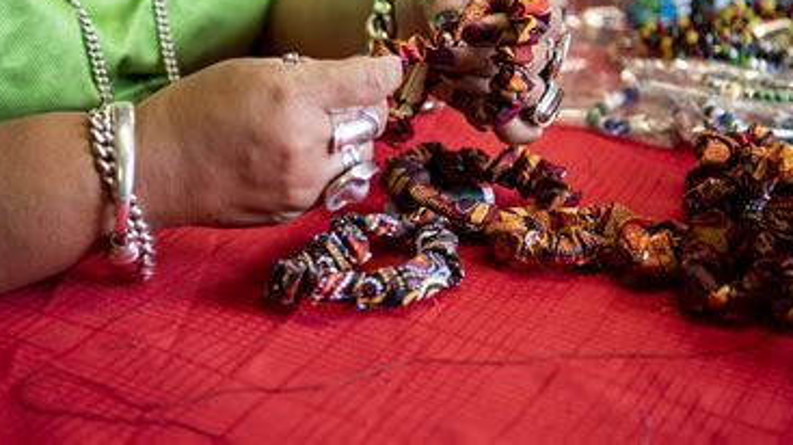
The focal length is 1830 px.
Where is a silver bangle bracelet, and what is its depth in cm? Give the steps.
Position in the image: (122, 186)
Opposite edges: (109, 104), (139, 277)
Span in the image = √((139 − 109)² + (277 − 104)²) = 176 px
Physical span ≈ 8.5 cm
Distance = focal length × physical span ÷ span in the image = 1830 × 8.5 ÷ 176 = 88.4 cm
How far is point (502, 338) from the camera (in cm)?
86.7
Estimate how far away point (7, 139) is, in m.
0.895
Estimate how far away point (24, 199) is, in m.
0.880
